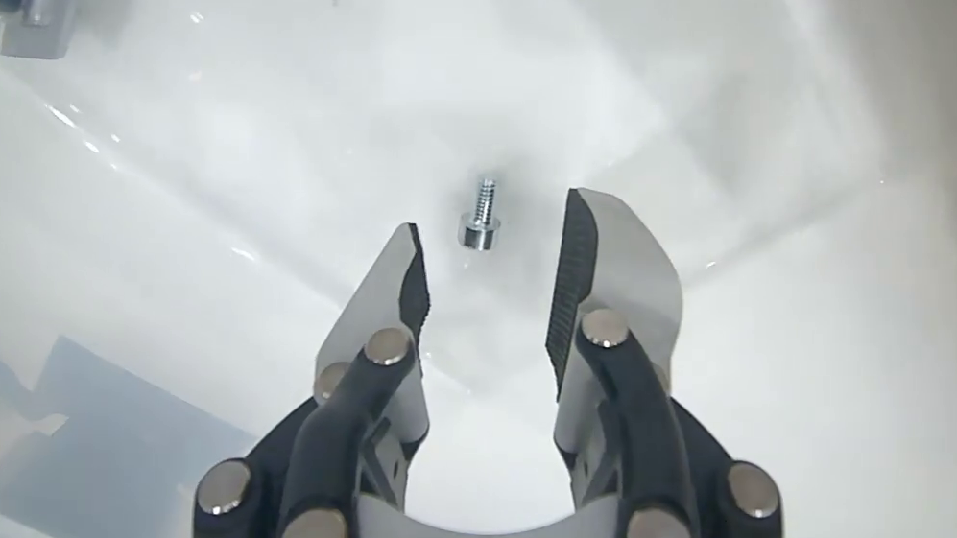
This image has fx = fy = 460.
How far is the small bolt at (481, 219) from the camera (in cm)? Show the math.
Actual span: about 2.4 cm
Edge pixels: (471, 248), (496, 182)
Apparent span = sqrt((496 - 471)^2 + (248 - 182)^2) = 71 px
Depth = focal length * actual span / apparent span = 460 * 2.4 / 71 = 15.5 cm
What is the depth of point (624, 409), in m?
0.073
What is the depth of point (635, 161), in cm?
14.3
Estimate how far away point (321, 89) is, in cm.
13.3
